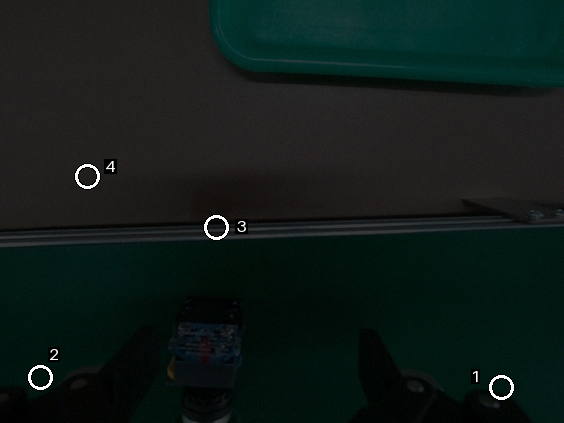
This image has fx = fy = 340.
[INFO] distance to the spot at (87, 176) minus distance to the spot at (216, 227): 5.2 centimetres
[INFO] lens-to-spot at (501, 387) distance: 21.3 centimetres
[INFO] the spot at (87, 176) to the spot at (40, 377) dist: 13.4 centimetres
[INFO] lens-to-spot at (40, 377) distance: 20.3 centimetres
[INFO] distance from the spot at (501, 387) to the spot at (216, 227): 20.4 centimetres
